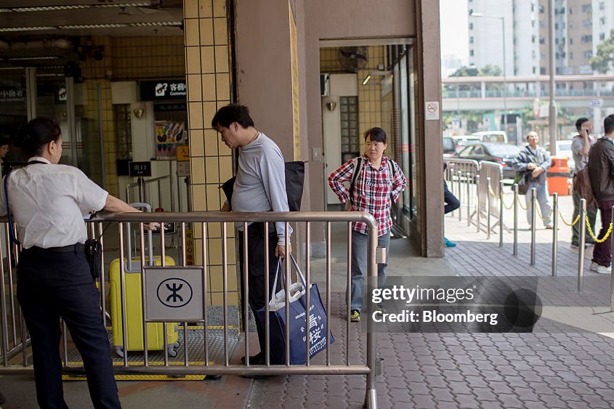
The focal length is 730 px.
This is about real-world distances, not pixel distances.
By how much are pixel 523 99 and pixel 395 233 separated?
6601 cm

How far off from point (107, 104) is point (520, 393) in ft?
43.5

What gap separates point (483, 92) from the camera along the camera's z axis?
3055 inches

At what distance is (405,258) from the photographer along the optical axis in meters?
10.6

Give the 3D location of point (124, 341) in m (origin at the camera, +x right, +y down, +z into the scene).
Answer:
(-1.18, 0.89, 4.66)

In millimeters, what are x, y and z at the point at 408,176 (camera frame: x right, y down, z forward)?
(1774, -484, 12885)

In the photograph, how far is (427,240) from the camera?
10531 mm

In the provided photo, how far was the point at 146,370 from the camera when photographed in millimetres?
4697

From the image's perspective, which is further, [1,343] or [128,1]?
[128,1]

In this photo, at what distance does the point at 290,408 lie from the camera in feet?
15.7

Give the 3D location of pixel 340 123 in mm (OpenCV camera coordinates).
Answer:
(771, -1864, 16948)

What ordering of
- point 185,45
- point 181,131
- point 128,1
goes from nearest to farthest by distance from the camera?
point 185,45, point 128,1, point 181,131

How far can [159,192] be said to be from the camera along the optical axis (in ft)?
50.4

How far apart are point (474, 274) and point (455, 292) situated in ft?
3.85

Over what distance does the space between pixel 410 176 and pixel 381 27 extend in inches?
122

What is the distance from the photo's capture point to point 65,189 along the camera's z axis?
12.8 feet

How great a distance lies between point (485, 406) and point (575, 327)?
2.38 meters

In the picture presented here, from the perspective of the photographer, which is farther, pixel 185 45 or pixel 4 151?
pixel 4 151

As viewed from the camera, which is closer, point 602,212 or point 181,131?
point 602,212

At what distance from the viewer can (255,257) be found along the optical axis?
5246mm

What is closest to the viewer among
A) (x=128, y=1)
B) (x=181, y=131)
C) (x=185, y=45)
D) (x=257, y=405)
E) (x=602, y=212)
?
(x=257, y=405)

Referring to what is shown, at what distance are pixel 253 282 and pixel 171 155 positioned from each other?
1136cm

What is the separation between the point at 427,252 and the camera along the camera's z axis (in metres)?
10.5
